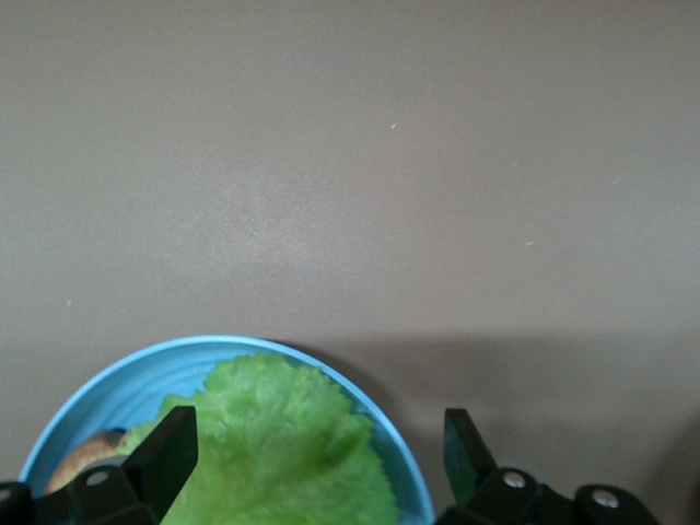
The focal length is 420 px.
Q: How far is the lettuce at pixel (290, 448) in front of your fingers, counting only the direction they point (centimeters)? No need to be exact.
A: 2
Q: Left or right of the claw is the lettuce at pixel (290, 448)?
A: left
